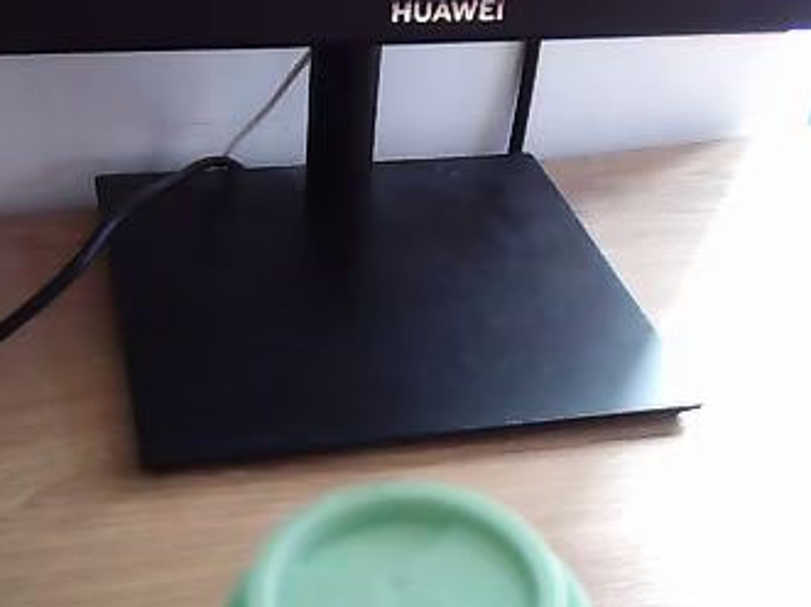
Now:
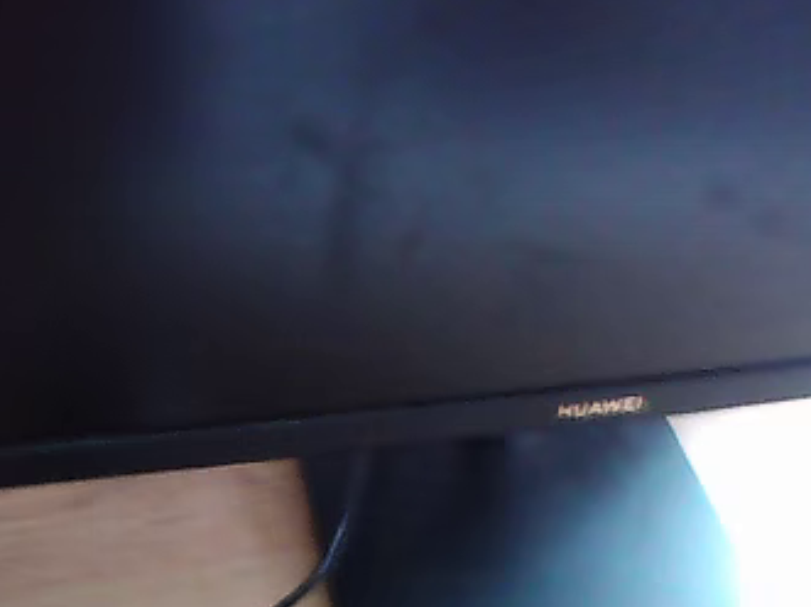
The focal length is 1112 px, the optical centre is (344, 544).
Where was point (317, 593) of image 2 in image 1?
[108, 353]
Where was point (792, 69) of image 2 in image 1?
out of view
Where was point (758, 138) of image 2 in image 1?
out of view
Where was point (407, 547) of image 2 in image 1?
[228, 301]
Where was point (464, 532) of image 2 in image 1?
[301, 288]
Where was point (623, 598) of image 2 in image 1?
[497, 353]
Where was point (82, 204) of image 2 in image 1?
out of view
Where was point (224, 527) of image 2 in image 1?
out of view
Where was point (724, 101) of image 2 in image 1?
out of view
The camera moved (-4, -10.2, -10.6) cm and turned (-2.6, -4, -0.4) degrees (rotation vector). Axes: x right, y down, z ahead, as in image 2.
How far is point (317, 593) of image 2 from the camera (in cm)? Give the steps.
Same point in image 1: (108, 353)
Lens distortion: small
With the camera's turn undone = (108, 353) rotated by (2.6, 4, 0.4) degrees = (188, 302)
Parallax in y = 302 − 593 = -291 px
Pixels from centre = 302 − 544 = -242 px
Depth = (focal length × move down − pixels from centre × move ahead) / parallax = (1112 × (-10.2) − (-242) × (-10.6)) / (-291) = (-11342.4 − 2565.2) / (-291) = -13907.6 / (-291) = 47.8 cm
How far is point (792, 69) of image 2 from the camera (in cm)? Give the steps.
Same point in image 1: out of view, so can't triangulate
Depth ≈ 28.0 cm
